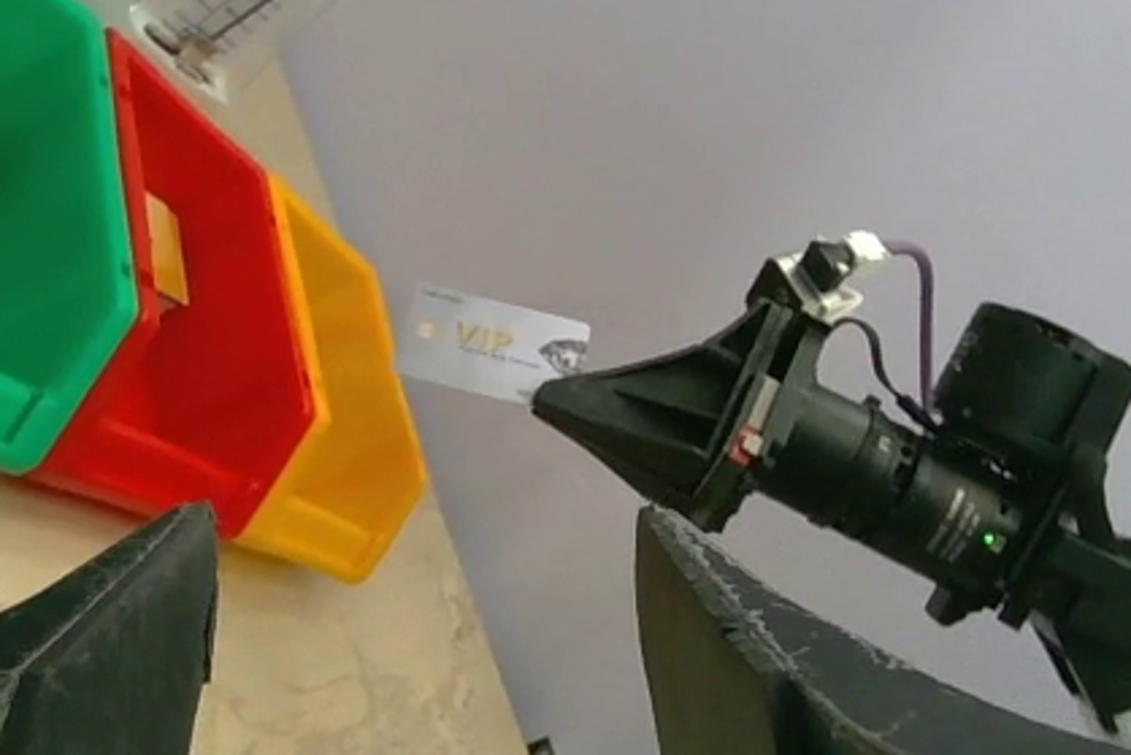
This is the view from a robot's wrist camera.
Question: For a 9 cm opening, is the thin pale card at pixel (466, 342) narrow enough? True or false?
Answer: true

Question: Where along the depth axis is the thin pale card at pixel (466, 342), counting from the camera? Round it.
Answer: 0.48 m

